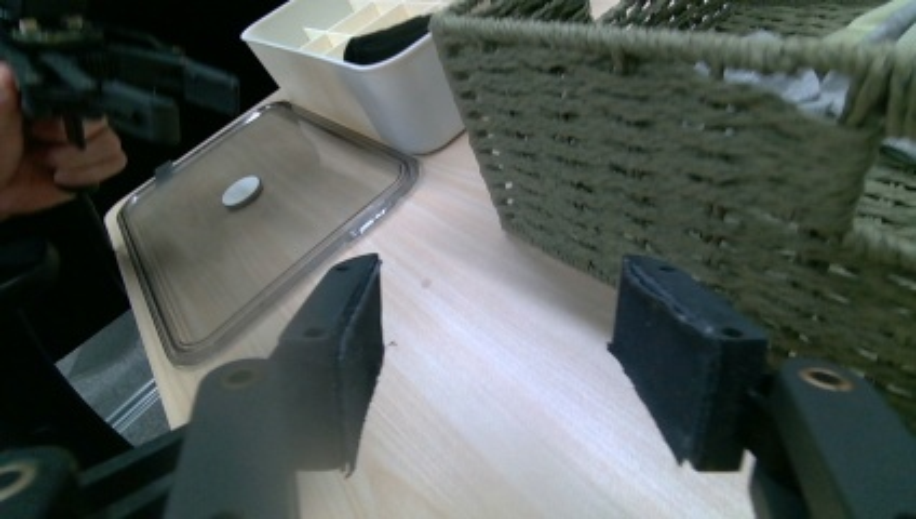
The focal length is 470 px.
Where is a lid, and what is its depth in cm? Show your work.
Position in the image: (247, 210)
Endpoints: (146, 294), (348, 131)
Apparent size = sqrt((348 - 146)^2 + (294 - 131)^2) = 260 px
Actual size: about 20.0 cm
Depth = focal length * actual size / apparent size = 470 * 20.0 / 260 = 36.2 cm
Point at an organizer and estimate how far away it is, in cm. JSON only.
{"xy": [647, 156], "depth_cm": 14.7}
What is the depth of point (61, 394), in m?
0.409
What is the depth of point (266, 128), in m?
0.479
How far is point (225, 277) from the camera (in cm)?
32.6
